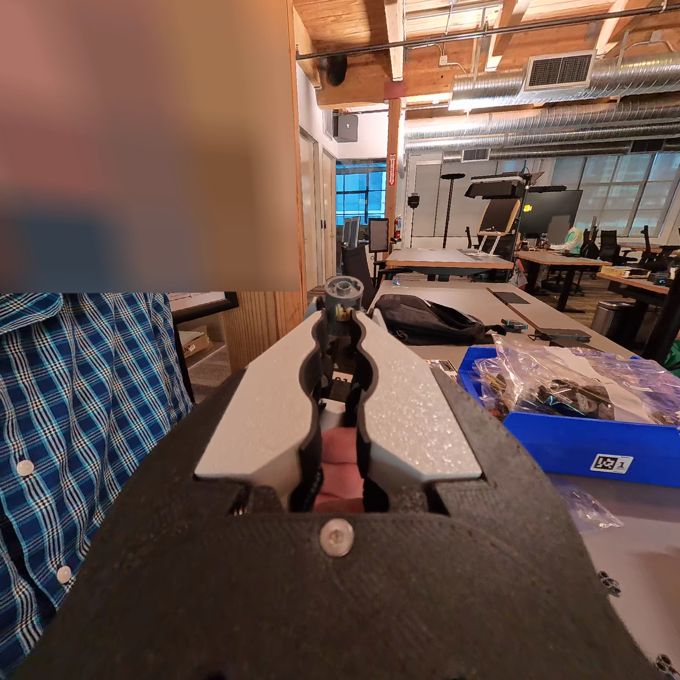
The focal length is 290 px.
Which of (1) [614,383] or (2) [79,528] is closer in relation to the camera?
(2) [79,528]

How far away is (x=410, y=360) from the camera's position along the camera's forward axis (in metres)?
0.098

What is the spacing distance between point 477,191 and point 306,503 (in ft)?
6.689

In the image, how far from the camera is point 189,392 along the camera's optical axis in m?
0.594

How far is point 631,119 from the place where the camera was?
4.686m

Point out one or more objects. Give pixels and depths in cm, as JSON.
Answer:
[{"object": "blue bin", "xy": [588, 441], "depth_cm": 35.6}, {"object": "plaid shirt", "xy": [73, 404], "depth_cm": 22.9}, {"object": "black backpack", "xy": [423, 320], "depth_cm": 82.4}, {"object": "desk", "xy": [644, 515], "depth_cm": 33.5}, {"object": "small grey round lego assembly", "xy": [344, 294], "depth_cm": 13.7}]

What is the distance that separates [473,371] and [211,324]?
2764 millimetres

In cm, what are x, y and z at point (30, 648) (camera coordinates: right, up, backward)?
(-20.0, -19.9, -18.4)

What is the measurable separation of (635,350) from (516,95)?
3.325 m

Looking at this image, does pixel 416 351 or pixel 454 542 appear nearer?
pixel 454 542

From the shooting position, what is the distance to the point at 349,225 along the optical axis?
172.4cm

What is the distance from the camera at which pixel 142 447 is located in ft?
0.940

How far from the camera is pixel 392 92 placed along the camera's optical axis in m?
4.252

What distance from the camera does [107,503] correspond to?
0.805 ft

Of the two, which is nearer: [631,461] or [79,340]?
[79,340]

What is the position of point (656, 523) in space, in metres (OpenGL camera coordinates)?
(0.363, -0.210, -0.327)

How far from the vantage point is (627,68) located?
325.0cm

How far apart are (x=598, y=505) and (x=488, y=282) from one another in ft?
5.937
